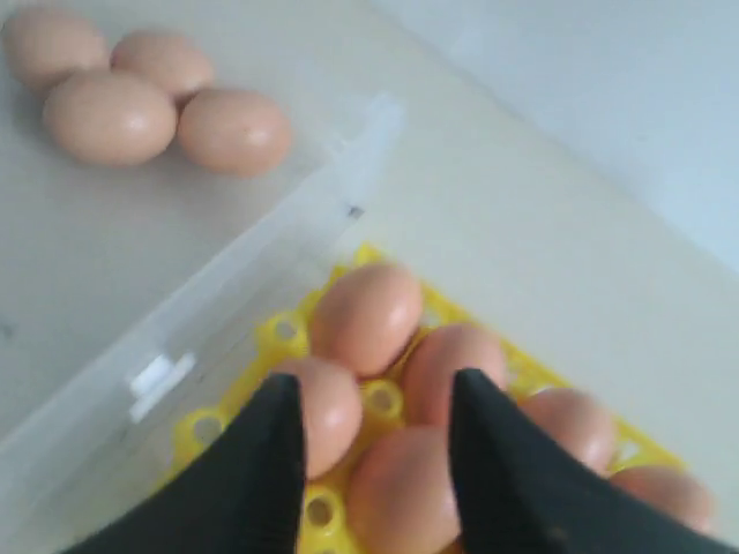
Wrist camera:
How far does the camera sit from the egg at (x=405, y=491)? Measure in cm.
approx. 19 cm
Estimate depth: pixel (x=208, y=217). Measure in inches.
approx. 12 in
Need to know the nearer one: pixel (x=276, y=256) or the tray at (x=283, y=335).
the tray at (x=283, y=335)
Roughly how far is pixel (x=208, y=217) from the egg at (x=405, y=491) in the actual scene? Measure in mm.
approx. 184 mm
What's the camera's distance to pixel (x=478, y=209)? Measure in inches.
approx. 15 in
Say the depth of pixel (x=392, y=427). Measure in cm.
approx. 21 cm
